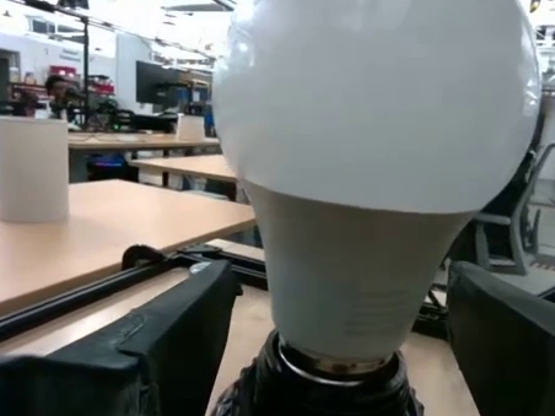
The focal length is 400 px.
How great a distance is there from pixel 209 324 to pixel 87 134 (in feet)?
11.604

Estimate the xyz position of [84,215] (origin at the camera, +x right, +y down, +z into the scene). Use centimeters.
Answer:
(-51.0, 1.9, 108.4)

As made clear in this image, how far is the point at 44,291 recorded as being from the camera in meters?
0.655

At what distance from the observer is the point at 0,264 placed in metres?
0.728

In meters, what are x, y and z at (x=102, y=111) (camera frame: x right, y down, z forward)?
(-1.662, -0.926, 3.901)

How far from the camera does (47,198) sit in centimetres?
99.5

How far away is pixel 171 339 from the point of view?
6.8cm

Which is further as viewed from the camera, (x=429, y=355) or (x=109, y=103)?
(x=109, y=103)

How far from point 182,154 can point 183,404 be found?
3.522 m

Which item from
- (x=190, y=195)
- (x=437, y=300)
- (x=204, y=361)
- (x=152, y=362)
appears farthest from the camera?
(x=190, y=195)

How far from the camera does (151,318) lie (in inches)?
2.86

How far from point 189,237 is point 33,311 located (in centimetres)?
48.5

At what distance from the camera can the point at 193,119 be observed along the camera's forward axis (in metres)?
3.453

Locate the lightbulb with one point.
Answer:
[375, 146]

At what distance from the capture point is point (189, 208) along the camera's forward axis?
4.138 ft

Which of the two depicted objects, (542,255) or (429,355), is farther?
(542,255)

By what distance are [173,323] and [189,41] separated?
585.7 centimetres

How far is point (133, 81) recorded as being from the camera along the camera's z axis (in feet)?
14.047
